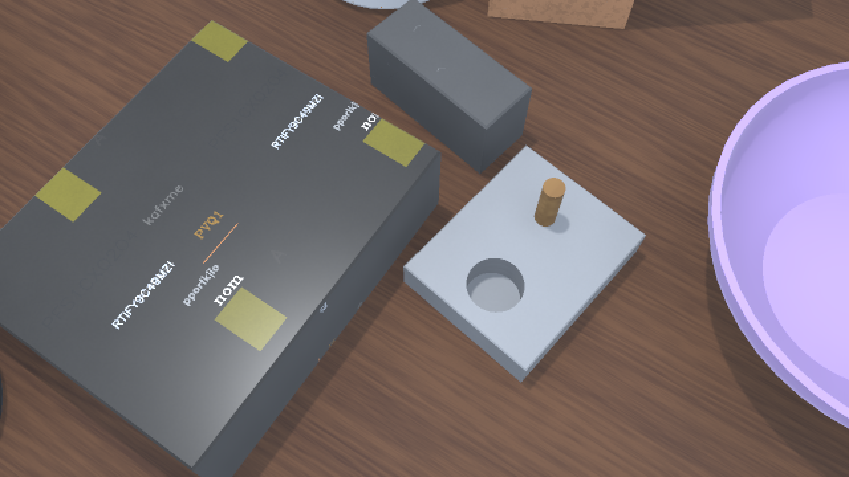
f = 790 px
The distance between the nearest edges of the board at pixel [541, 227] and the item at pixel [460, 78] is 0.9 cm.
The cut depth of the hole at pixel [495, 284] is 1.3 cm.
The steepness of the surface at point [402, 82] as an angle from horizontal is 90°.
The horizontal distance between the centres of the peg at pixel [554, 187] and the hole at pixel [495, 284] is 3.2 cm.
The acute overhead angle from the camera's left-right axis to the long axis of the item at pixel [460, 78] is 44°.
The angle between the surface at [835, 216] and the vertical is 90°.
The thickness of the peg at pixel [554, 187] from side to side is 0.8 cm.
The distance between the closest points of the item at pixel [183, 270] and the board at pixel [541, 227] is 0.7 cm.
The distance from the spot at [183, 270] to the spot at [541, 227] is 12.3 cm.
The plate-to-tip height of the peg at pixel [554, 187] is 2.2 cm.
